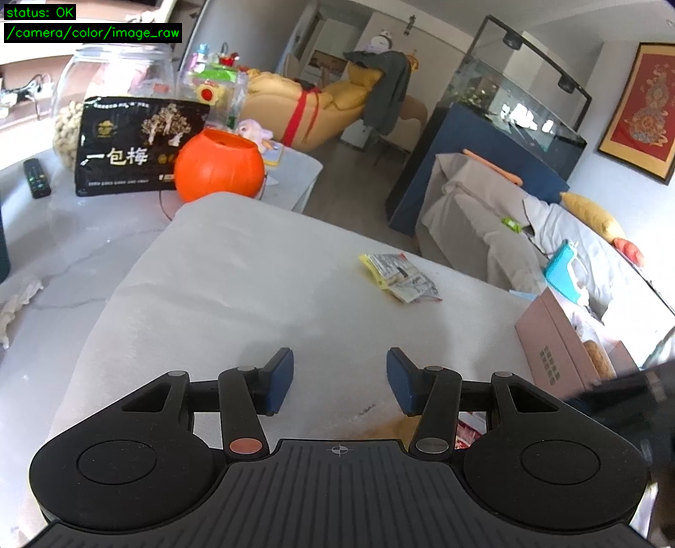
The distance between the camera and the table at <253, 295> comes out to 0.7 feet.
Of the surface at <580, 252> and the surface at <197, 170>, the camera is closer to the surface at <197, 170>.
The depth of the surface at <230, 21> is 7.5 feet.
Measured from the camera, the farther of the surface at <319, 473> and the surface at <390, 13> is the surface at <390, 13>.
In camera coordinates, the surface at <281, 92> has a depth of 4.5 feet.
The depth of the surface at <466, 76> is 5.1 feet.
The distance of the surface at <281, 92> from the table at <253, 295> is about 5.0 feet.
